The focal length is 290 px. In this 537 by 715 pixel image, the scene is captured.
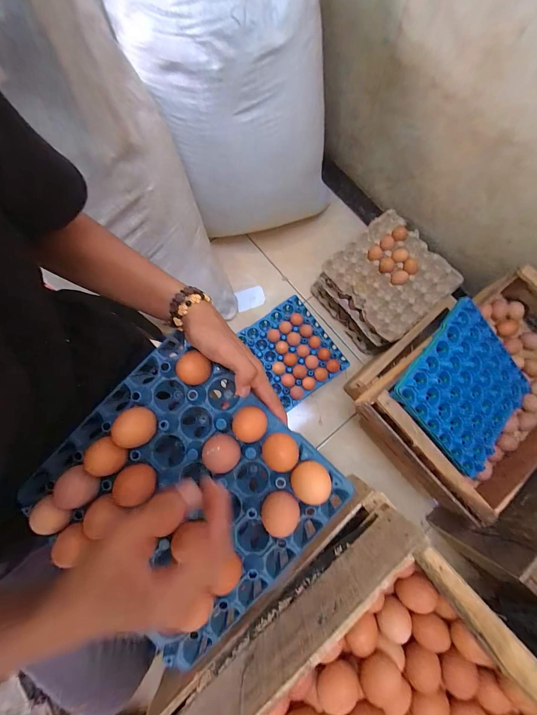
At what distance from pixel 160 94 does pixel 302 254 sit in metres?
0.588

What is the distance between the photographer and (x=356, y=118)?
2.676ft

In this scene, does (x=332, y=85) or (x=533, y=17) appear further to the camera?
(x=332, y=85)

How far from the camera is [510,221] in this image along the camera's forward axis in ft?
2.298

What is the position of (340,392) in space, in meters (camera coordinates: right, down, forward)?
(0.245, 0.120, 0.977)

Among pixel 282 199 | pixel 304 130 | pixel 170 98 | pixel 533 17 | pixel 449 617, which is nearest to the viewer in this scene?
pixel 449 617

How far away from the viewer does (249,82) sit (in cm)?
61.7

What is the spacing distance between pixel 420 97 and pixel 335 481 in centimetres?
87.7

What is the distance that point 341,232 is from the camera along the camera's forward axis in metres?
1.050

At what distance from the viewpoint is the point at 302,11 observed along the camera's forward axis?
569mm

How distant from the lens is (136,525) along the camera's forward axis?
0.665 ft

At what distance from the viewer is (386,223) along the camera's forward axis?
851 mm

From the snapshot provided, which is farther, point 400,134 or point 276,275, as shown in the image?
point 276,275

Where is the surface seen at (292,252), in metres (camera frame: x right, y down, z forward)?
(0.087, -0.386, 1.046)

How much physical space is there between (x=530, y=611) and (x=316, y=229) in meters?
1.114

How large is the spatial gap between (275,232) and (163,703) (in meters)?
1.191

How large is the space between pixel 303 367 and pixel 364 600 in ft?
1.952

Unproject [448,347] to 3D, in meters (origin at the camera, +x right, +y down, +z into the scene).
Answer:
(0.383, -0.022, 0.609)

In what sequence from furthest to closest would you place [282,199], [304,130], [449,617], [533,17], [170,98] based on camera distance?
[282,199] > [304,130] > [170,98] > [533,17] > [449,617]

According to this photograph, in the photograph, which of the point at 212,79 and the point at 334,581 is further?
the point at 212,79

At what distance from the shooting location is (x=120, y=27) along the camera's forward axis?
0.580 m

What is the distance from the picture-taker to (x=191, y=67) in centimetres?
59.2

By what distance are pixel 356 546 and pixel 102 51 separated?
82.4 centimetres
